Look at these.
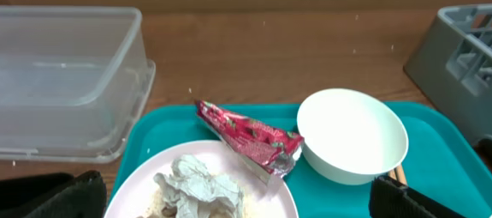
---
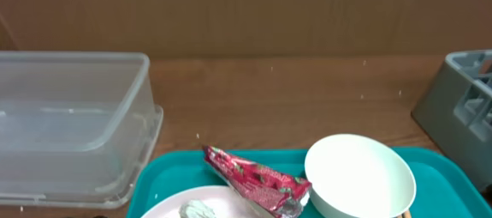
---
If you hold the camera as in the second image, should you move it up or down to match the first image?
Down.
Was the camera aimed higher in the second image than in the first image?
Yes.
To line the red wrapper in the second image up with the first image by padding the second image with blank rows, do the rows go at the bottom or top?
Bottom.
